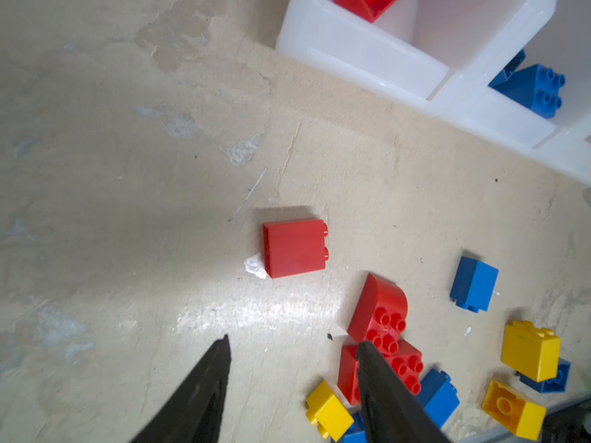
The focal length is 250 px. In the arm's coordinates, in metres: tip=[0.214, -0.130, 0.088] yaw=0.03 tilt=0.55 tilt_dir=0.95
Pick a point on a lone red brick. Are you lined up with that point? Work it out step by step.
Lone red brick: pixel (294, 247)
Spot straight below the gripper: (252, 292)
Offset right in the picture ≈ 0.024 m
Offset up in the picture ≈ 0.029 m
Picture right, in the arm's axes = (cos(yaw), sin(yaw)) = (cos(0.03), sin(0.03)) = (1.000, 0.030)
Picture up, in the arm's axes = (-sin(yaw), cos(yaw)) = (-0.030, 1.000)
Move = offset right × picture right + offset up × picture up = 0.024 × (1.000, 0.030) + 0.029 × (-0.030, 1.000) = (0.023, 0.030) m
New position = tip + move = (0.214, -0.130) + (0.023, 0.030) = (0.237, -0.100) m
Distance to move = √(0.023² + 0.030²) = 0.038 m
Lined up (within 0.02 m)? 0.038 ≥ 0.02, so no
